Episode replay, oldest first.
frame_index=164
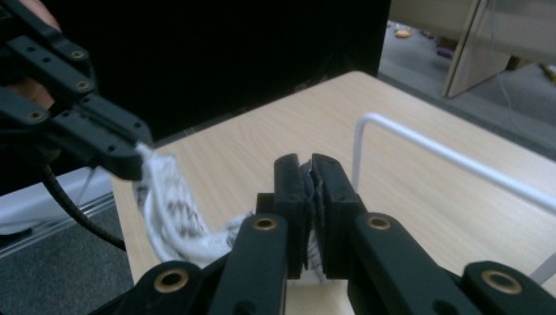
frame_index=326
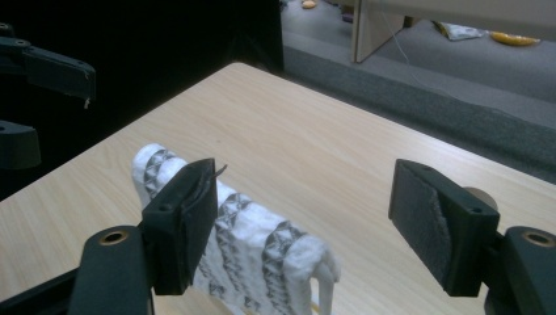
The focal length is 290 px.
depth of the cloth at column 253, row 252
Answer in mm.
146
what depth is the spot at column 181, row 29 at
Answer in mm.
1229
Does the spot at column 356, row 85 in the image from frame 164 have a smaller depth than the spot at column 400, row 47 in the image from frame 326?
Yes.
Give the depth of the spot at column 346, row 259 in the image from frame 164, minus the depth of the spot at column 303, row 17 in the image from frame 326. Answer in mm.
-2165
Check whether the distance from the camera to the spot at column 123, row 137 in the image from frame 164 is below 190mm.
Yes.
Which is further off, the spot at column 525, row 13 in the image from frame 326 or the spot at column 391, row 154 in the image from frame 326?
spot at column 525, row 13 in the image from frame 326
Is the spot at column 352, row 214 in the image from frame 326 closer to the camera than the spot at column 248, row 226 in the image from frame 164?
No.
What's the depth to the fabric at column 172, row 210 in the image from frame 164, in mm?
130
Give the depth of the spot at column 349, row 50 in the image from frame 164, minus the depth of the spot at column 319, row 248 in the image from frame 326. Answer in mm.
1383
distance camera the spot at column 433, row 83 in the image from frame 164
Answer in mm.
1782
